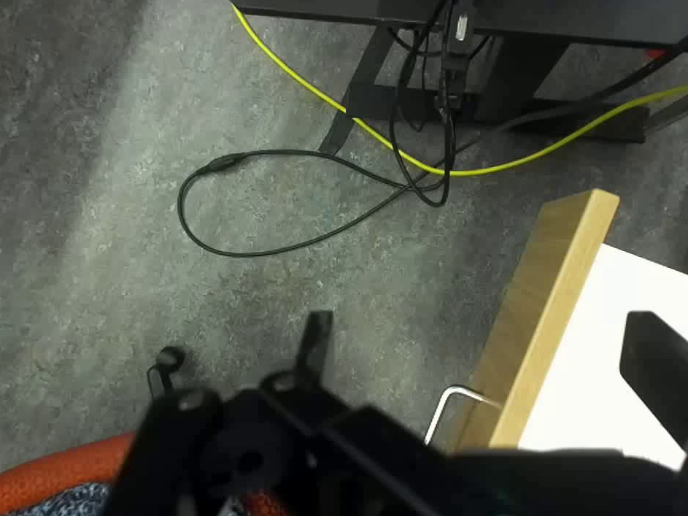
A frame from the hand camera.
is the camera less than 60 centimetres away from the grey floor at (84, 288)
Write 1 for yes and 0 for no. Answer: 0
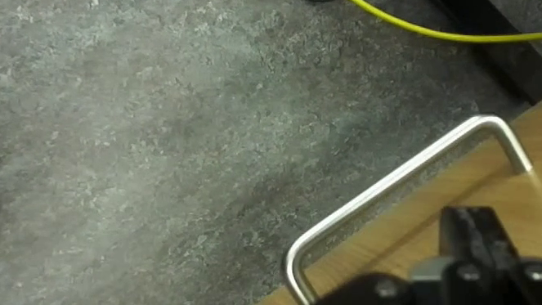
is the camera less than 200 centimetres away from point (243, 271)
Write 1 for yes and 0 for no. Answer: 1
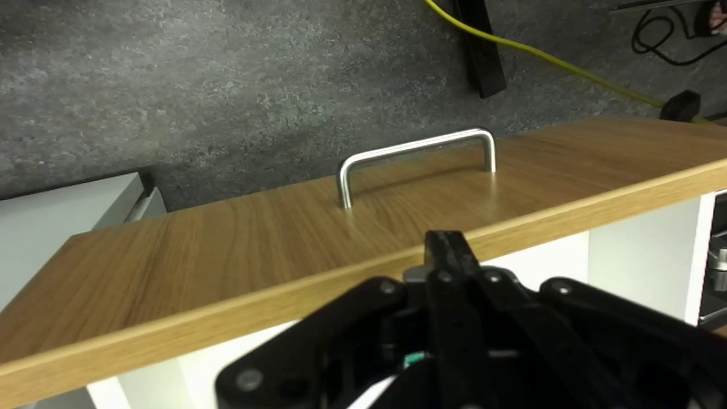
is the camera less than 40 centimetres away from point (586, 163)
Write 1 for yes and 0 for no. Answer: 1
